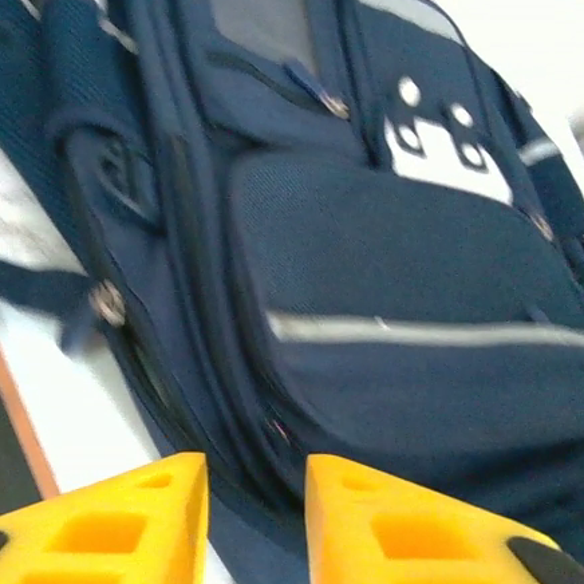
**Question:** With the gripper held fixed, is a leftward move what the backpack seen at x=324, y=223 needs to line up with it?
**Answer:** yep

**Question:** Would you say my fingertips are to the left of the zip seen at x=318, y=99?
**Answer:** yep

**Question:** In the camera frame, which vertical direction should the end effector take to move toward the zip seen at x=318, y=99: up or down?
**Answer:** up

